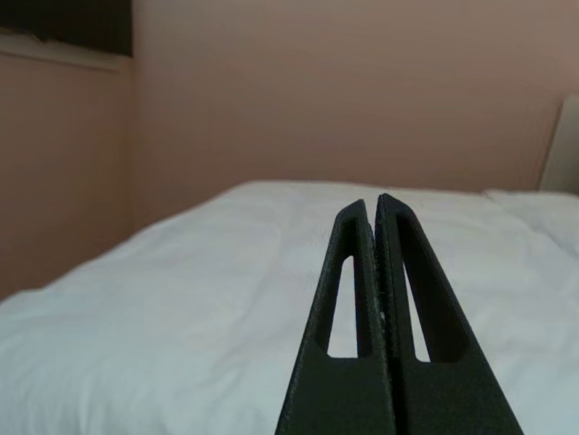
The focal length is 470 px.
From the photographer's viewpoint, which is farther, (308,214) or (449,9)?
(449,9)

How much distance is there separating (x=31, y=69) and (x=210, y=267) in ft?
4.943

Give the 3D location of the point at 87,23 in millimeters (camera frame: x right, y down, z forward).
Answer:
(-877, -847, 2192)

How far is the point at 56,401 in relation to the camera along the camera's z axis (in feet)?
1.890

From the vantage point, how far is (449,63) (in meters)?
2.530

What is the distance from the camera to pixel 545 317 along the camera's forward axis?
767mm

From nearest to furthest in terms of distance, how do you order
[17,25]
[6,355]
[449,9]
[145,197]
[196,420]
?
[196,420], [6,355], [17,25], [449,9], [145,197]

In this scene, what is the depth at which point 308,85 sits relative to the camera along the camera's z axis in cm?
263.5

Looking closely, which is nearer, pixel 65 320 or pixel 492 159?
pixel 65 320

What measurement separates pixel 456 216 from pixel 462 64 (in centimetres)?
134.4

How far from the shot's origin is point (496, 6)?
95.47 inches

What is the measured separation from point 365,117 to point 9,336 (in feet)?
7.402

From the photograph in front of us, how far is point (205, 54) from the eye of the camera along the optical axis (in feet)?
8.650

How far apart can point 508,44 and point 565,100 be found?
0.453m

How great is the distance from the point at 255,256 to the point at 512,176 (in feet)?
7.115

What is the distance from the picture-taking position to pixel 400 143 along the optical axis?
268.0 centimetres

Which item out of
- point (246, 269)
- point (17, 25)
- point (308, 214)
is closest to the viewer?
point (246, 269)

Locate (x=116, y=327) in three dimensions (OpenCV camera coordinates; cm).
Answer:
(-24.6, 15.8, 69.8)

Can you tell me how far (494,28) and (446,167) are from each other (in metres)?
0.767

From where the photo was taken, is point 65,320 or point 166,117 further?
point 166,117

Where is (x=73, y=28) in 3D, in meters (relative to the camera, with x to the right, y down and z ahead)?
(-0.901, -0.792, 2.109)

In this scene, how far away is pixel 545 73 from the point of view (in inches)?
98.20

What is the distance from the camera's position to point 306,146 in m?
2.736
